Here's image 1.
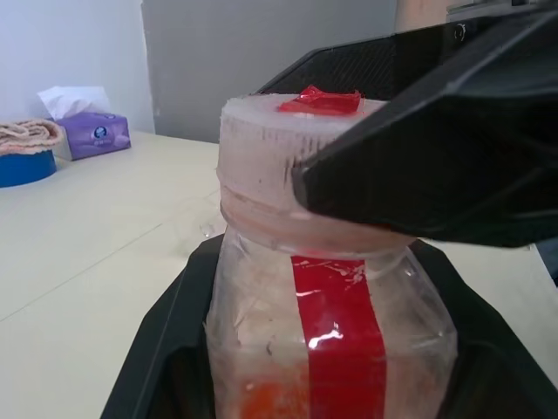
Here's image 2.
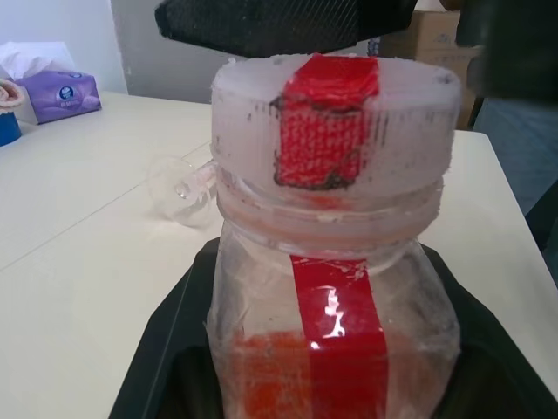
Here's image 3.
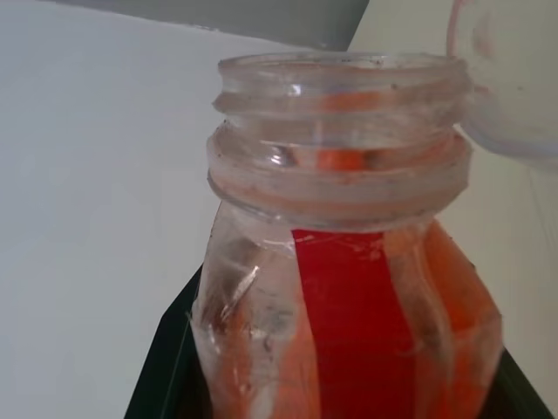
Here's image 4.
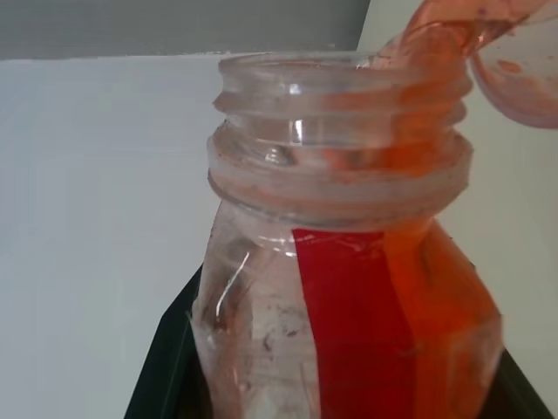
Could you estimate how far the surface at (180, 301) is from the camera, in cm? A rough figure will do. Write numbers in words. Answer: Seven centimetres
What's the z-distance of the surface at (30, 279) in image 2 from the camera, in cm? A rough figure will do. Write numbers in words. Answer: Twenty-five centimetres
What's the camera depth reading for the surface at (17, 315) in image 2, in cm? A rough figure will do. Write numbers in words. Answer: Twenty-two centimetres
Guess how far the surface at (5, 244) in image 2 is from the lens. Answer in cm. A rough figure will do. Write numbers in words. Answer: Twenty-nine centimetres
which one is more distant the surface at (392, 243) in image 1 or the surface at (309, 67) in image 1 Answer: The surface at (309, 67) in image 1
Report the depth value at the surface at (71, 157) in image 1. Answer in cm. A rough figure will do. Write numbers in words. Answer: Fifty-nine centimetres
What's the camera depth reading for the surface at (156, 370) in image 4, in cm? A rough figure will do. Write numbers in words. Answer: Six centimetres
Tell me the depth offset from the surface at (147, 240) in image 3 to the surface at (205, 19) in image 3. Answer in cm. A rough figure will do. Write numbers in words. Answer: Twenty centimetres
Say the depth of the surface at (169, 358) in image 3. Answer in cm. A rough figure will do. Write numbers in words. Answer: Six centimetres
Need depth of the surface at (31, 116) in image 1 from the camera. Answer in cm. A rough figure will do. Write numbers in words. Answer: Sixty centimetres
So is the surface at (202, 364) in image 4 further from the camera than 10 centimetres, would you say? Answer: No
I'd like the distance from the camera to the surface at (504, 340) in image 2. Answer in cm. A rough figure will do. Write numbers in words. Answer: Six centimetres
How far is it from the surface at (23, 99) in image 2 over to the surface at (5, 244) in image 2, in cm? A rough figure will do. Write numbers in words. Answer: Thirty-one centimetres
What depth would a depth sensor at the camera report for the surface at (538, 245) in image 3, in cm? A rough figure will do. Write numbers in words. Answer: Twenty-three centimetres
